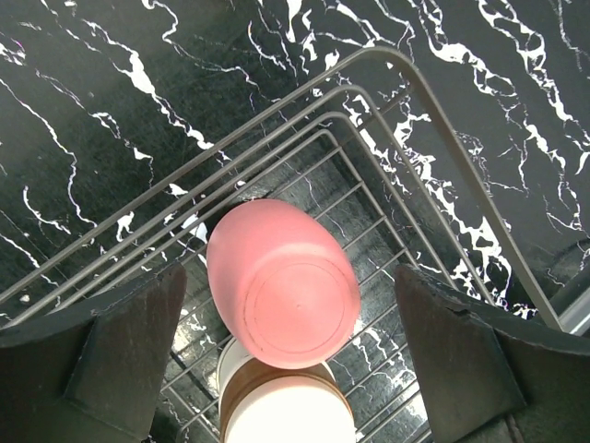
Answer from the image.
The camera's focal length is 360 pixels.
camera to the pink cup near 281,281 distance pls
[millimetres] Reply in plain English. The distance from the camera to the pink cup near 281,281 is 138 mm.
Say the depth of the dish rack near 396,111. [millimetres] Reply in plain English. From the look of it, the dish rack near 396,111 is 282 mm from the camera.
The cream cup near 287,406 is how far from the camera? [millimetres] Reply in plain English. In camera coordinates, the cream cup near 287,406 has a depth of 168 mm.
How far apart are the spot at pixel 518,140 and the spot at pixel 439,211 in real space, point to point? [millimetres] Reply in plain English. Taking depth into account, the spot at pixel 518,140 and the spot at pixel 439,211 are 111 mm apart.
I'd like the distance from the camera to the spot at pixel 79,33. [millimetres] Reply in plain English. The spot at pixel 79,33 appears at a camera distance of 234 mm.
